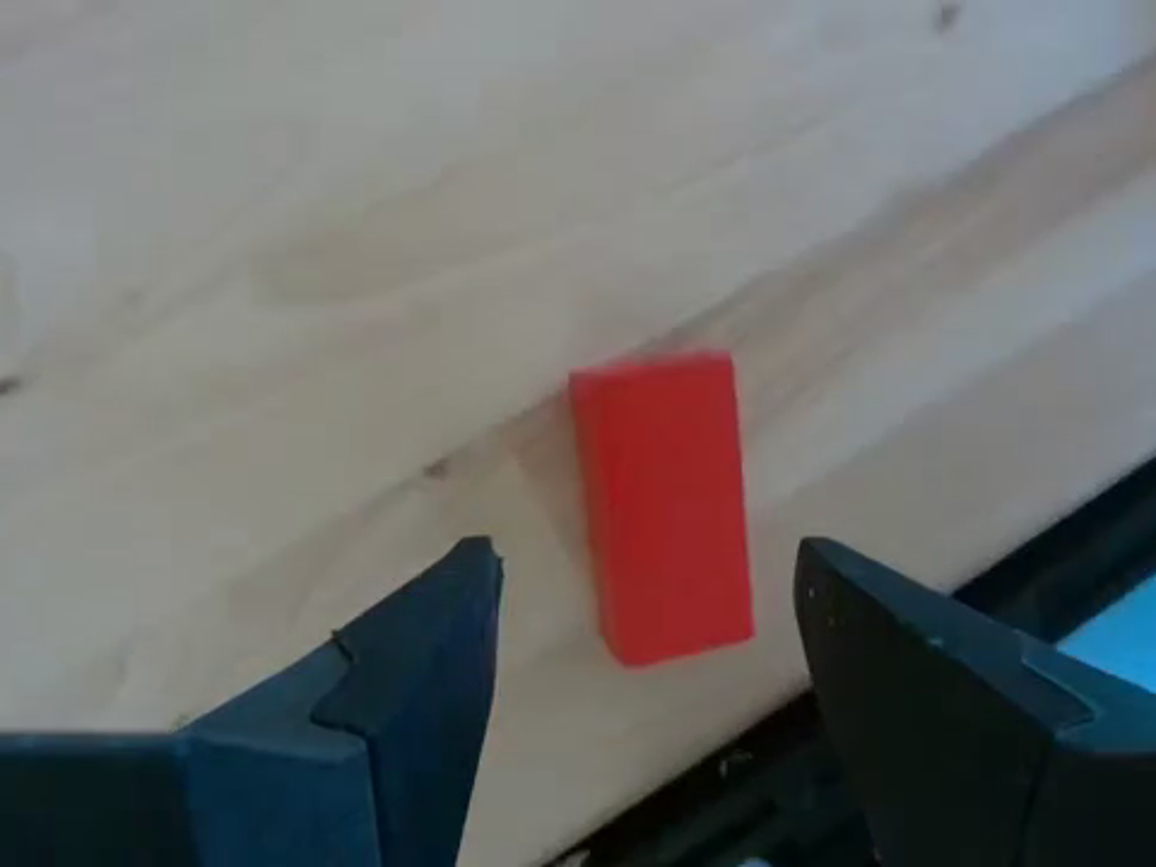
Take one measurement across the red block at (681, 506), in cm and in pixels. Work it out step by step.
True size ~ 3.3 cm
Endpoints: (586, 520), (743, 498)
Size in pixels = sqrt((743 - 586)**2 + (520 - 498)**2) = 159 px
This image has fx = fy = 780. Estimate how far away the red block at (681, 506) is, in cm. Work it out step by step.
Distance = focal length * true size / size in pixels = 780 * 3.3 / 159 = 16.2 cm
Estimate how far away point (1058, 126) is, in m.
0.189
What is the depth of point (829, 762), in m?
0.084
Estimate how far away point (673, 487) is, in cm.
15.7
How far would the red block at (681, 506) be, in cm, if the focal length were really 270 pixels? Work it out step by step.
Distance = focal length * true size / size in pixels = 270 * 3.3 / 159 = 5.6 cm
